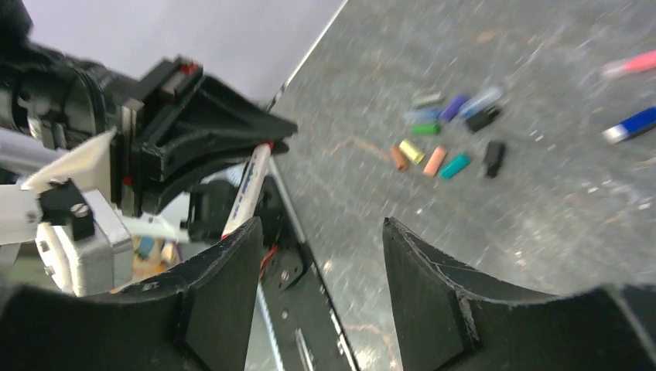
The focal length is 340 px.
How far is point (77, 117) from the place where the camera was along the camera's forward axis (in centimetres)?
19.1

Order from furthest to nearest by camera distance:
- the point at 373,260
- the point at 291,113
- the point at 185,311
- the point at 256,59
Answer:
the point at 256,59, the point at 291,113, the point at 373,260, the point at 185,311

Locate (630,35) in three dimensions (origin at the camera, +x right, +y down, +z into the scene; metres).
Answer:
(0.243, -0.121, 0.266)

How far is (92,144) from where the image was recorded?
16.9cm

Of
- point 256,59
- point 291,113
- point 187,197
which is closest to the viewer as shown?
point 187,197

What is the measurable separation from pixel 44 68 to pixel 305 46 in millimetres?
525

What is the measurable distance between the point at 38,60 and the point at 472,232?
349mm

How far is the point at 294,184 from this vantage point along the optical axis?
1.756ft

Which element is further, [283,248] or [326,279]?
[283,248]

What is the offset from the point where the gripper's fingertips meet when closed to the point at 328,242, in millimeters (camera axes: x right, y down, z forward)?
(5, 59, 303)

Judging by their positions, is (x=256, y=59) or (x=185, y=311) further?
(x=256, y=59)

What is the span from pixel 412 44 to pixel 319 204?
0.810ft

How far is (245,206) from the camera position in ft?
0.659

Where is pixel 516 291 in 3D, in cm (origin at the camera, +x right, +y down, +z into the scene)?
(4.1, 2.3, 7.2)

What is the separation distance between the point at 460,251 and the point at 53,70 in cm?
34.1

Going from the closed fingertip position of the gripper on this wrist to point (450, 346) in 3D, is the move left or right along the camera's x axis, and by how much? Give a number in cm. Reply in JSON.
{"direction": "right", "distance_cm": 2.8}

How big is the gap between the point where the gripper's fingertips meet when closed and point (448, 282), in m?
0.078

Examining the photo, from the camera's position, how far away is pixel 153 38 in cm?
55.1

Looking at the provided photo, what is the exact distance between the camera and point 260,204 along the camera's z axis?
0.564m

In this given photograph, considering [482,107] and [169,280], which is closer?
[169,280]

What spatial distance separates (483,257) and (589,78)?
177 mm

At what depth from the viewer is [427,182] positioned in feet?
1.200

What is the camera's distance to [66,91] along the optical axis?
18.9cm

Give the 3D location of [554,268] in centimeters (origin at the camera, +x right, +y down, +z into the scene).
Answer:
(18.3, 6.6, 26.5)

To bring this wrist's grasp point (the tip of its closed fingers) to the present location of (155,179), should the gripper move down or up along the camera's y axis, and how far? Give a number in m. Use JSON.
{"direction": "up", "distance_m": 0.021}

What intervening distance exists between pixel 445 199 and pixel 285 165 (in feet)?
0.975

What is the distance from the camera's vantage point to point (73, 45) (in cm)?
51.5
